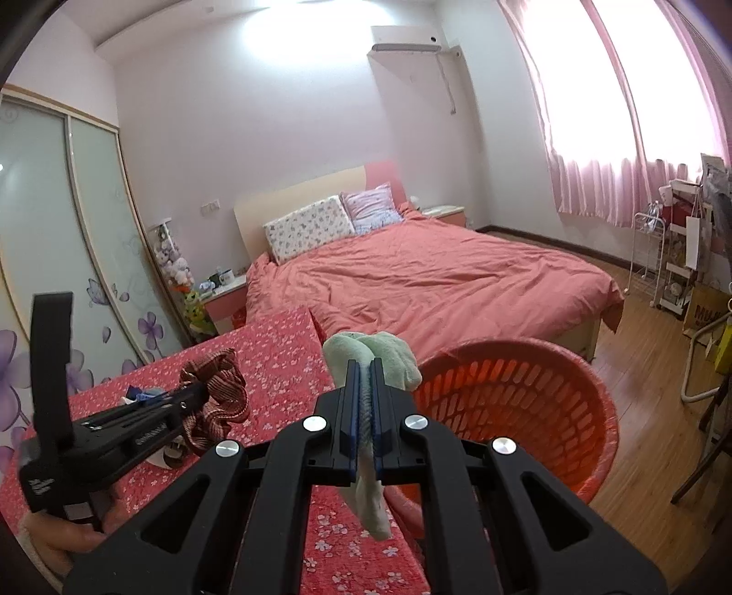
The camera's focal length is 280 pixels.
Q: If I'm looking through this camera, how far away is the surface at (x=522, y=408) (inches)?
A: approximately 14.2 inches
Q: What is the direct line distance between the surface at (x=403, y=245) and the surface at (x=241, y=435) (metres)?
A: approximately 1.553 metres
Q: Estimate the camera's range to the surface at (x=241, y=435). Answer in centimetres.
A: approximately 29.7 centimetres
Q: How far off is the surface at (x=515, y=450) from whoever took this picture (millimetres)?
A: approximately 62 millimetres
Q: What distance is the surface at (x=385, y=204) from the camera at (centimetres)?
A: approximately 232.8 centimetres
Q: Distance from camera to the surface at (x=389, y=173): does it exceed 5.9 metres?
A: no
